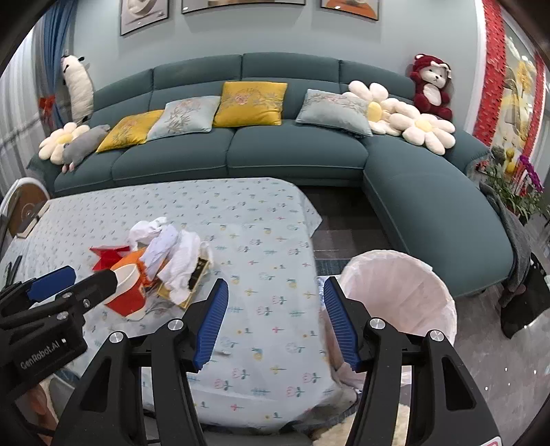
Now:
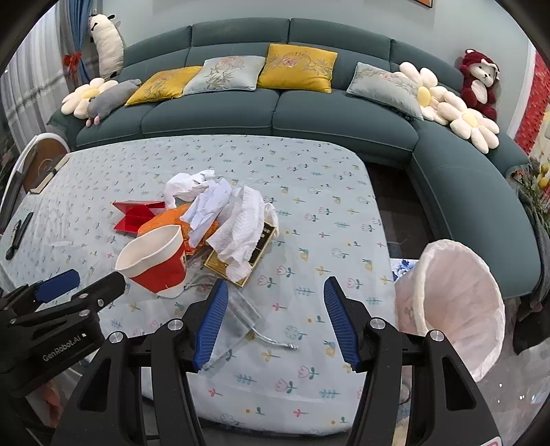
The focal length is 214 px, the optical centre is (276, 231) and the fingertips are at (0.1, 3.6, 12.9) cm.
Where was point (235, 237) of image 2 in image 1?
[172, 270]
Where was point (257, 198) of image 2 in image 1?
[191, 239]
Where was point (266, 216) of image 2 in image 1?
[203, 252]
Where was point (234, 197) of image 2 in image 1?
[179, 239]
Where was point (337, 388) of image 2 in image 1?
[267, 387]
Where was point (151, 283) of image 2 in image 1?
[120, 308]
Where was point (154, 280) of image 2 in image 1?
[122, 306]
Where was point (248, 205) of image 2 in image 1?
[183, 245]
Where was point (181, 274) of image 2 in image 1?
[141, 301]
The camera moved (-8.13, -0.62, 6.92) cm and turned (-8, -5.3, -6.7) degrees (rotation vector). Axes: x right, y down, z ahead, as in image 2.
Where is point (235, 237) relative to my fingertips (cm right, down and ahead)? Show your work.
Match in image 1: (172, 270)
Lens distortion: too large to triangulate
Depth ≈ 22.1 cm
Right of the camera = (x − centre x) × depth / focal length = (235 − 276) × 22.1 / 214 = -4.2 cm
Down from the camera = (y − centre y) × depth / focal length = (237 − 231) × 22.1 / 214 = 0.6 cm
Offset = (right, down, depth) − fingertips = (-4.2, 0.6, 22.1) − (0.1, 3.6, 12.9) = (-4.3, -3.0, 9.2) cm
If I closed now, would that point be between the fingertips? no
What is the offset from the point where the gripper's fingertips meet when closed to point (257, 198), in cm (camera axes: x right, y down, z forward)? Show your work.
Match in image 1: (191, 239)
Lens distortion: too large to triangulate
Depth ≈ 27.0 cm
Right of the camera = (x − centre x) × depth / focal length = (257 − 276) × 27.0 / 214 = -2.4 cm
Down from the camera = (y − centre y) × depth / focal length = (198 − 231) × 27.0 / 214 = -4.2 cm
Offset = (right, down, depth) − fingertips = (-2.4, -4.2, 27.0) − (0.1, 3.6, 12.9) = (-2.5, -7.8, 14.1) cm
If I closed now, would that point be between the fingertips? no
